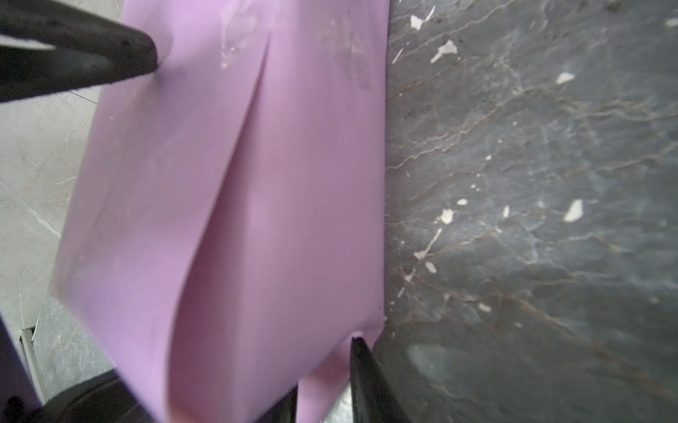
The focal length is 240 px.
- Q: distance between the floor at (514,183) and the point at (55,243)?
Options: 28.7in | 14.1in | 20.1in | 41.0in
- 28.7in
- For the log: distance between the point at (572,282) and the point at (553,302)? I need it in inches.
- 0.3in
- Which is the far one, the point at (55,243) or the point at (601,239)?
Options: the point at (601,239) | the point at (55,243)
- the point at (55,243)
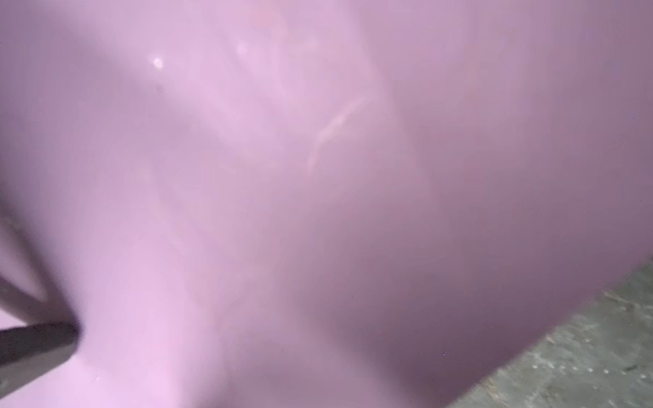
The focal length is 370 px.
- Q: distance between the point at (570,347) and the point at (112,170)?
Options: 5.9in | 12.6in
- 5.9in
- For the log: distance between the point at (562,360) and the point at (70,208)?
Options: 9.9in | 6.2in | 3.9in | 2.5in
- 6.2in
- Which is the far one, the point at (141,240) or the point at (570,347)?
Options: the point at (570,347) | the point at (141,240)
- the point at (570,347)
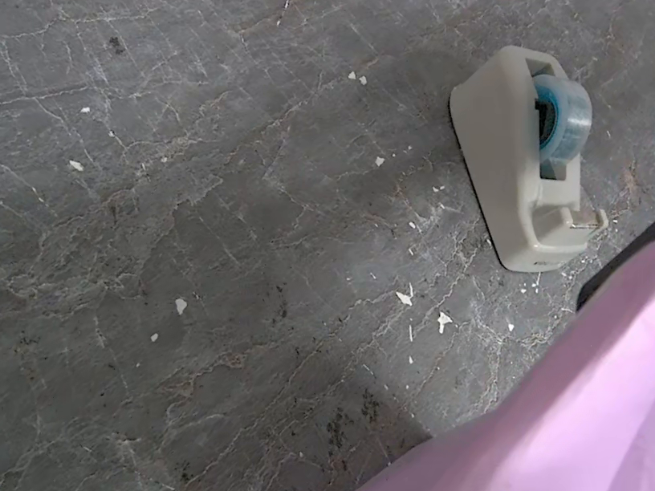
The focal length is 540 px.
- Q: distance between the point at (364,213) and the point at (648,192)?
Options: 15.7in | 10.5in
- 10.5in
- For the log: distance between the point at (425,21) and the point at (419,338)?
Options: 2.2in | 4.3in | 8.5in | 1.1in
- 8.5in
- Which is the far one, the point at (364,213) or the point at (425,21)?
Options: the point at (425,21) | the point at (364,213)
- the point at (425,21)
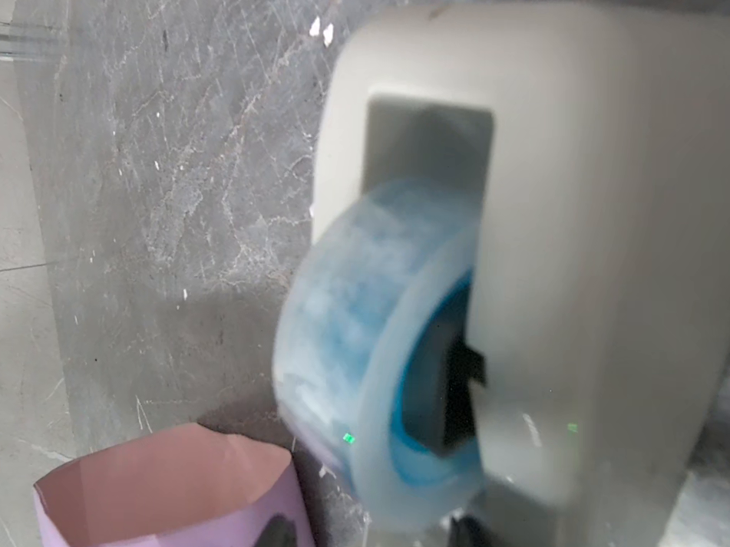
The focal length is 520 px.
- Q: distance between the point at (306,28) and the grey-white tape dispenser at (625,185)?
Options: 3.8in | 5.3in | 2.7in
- 5.3in
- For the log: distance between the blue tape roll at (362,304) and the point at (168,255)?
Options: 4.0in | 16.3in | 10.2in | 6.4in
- 10.2in
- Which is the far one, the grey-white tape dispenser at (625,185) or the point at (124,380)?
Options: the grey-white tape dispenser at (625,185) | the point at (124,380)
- the point at (124,380)
